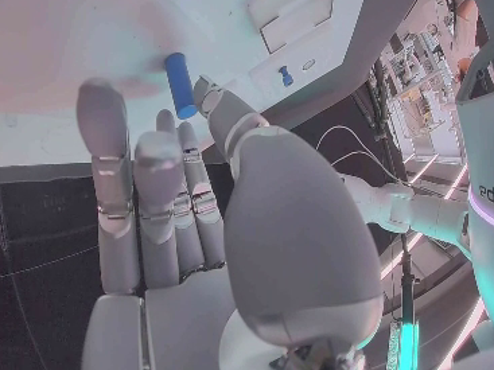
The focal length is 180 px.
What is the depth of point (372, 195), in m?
0.395
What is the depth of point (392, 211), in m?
0.397
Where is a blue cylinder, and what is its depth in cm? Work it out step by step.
Pixel: (177, 65)
Opposite edges: (172, 53), (188, 117)
Size in the image = √((188 − 172)² + (117 − 53)²) = 66 px
Actual size ≈ 4.4 cm
Depth = focal length × actual size / size in the image = 180 × 4.4 / 66 = 12.0 cm
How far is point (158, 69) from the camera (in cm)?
14.0
